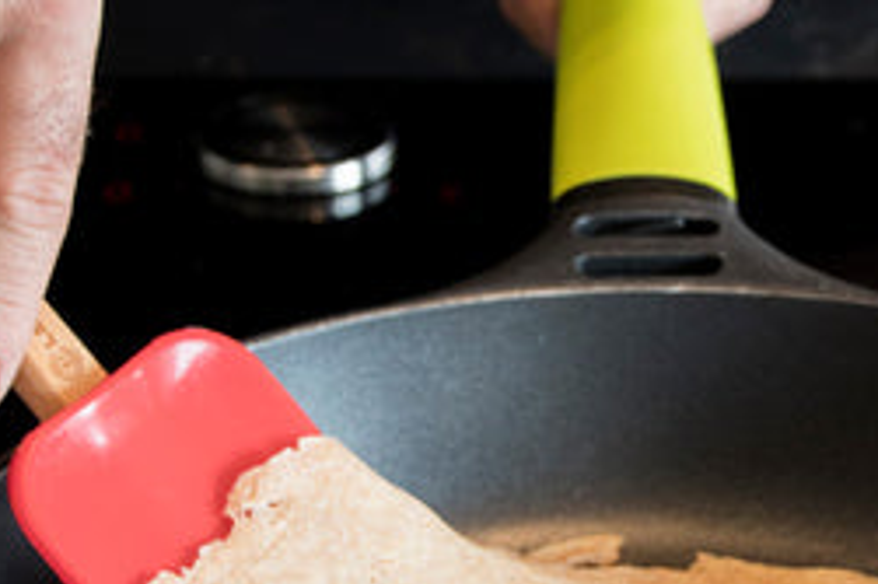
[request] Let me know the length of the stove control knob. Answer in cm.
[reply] 4.8cm
